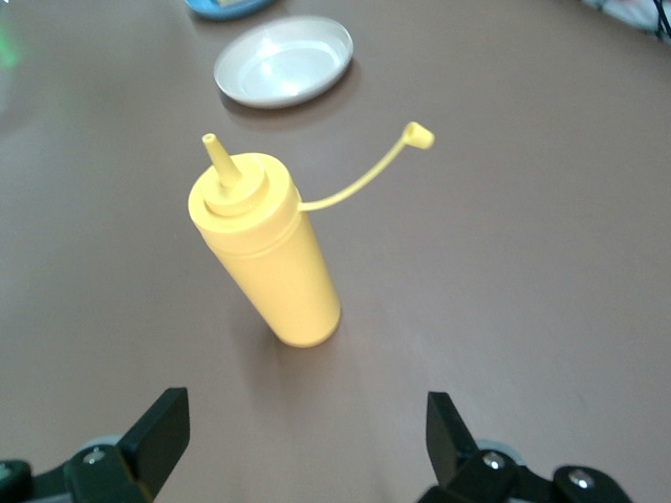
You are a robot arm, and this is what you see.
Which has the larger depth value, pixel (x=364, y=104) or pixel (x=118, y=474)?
pixel (x=364, y=104)
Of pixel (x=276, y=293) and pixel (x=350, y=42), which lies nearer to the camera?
pixel (x=276, y=293)
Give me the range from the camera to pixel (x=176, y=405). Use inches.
roughly 5.5in
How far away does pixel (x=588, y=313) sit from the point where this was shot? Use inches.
roughly 12.4in
